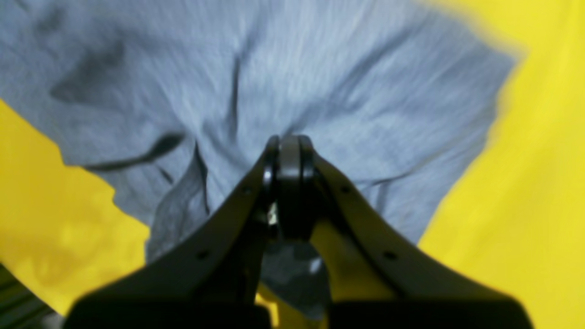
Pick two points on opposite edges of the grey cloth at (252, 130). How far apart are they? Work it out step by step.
Actual span: about 31.9 cm
Edge pixels: (38, 130), (487, 130)
Span in the image = 487 - 38 = 449 px
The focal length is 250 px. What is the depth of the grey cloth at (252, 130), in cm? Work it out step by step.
Distance = focal length * actual span / span in the image = 250 * 31.9 / 449 = 17.8 cm
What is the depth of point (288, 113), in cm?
17.7
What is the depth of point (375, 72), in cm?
18.1
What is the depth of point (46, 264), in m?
0.174
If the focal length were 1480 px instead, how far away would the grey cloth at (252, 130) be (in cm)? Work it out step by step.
Distance = focal length * actual span / span in the image = 1480 * 31.9 / 449 = 105.1 cm
